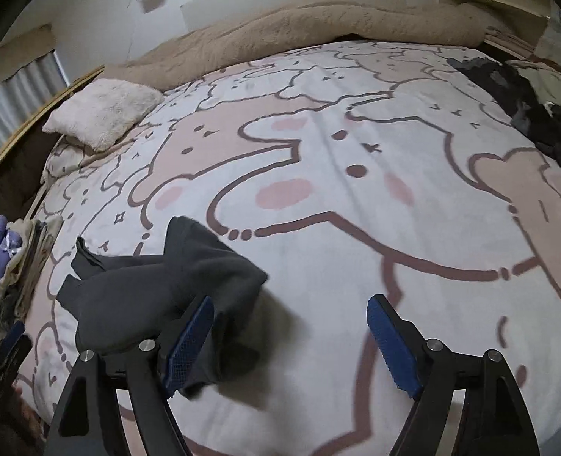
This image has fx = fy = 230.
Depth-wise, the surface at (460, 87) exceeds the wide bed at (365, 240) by 6.7 inches.
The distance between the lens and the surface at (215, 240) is 6.6 inches.
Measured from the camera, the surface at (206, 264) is 5.7 inches away.
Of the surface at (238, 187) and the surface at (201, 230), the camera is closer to the surface at (201, 230).
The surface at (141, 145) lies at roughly 19.6 inches from the camera.
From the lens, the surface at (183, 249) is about 6.2 inches away.
